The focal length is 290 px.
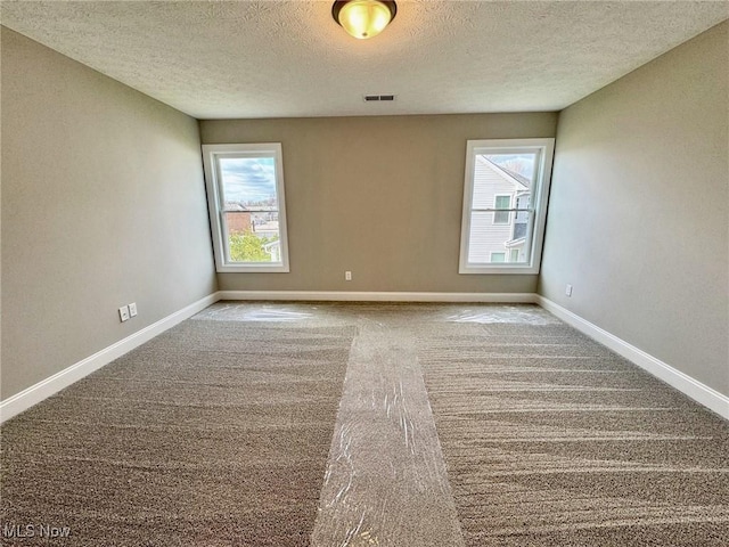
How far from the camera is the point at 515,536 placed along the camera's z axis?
1111 mm

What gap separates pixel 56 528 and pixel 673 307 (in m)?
3.60

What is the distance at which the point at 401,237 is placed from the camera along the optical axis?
3.80m

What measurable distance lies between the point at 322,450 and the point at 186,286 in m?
2.80

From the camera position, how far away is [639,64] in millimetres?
2230

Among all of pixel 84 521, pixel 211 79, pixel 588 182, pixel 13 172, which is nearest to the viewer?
pixel 84 521

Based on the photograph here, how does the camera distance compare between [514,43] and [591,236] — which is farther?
[591,236]

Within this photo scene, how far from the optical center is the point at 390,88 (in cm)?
269

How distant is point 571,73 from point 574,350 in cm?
234

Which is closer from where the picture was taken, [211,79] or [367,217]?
[211,79]

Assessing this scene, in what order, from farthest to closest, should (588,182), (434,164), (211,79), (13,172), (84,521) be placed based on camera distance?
(434,164), (588,182), (211,79), (13,172), (84,521)

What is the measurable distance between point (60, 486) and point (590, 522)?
7.48ft

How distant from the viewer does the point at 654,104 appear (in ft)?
7.13

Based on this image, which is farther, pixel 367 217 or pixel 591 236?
pixel 367 217

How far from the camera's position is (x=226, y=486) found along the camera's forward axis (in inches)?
52.0

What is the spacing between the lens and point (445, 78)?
2.47 metres

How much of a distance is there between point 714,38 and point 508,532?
2959 millimetres

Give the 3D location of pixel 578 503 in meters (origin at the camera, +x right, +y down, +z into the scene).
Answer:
(0.91, 0.98, 1.24)

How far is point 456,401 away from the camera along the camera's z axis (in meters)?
1.92

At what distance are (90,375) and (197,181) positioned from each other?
238 centimetres

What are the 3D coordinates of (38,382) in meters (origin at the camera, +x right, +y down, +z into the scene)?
(-2.16, 0.72, 1.92)

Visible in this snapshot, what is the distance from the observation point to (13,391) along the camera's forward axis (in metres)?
1.79

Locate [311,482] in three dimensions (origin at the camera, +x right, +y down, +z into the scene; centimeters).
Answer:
(-24, 96, 134)
